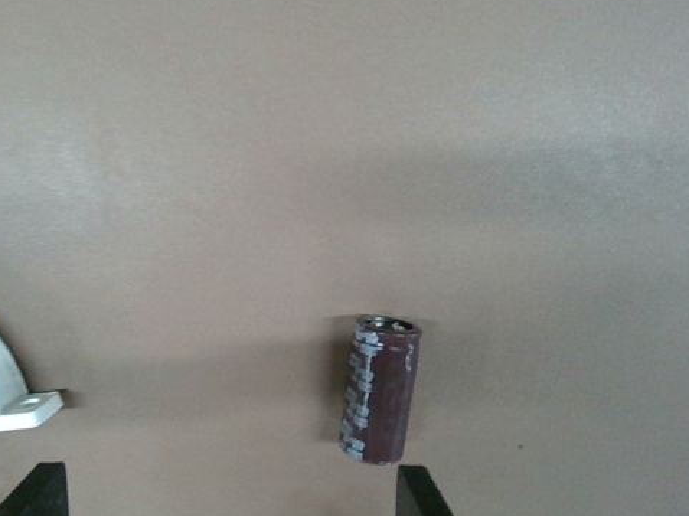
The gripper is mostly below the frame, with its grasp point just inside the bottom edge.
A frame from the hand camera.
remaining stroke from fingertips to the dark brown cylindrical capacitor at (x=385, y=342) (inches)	3.0
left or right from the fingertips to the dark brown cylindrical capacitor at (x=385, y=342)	right
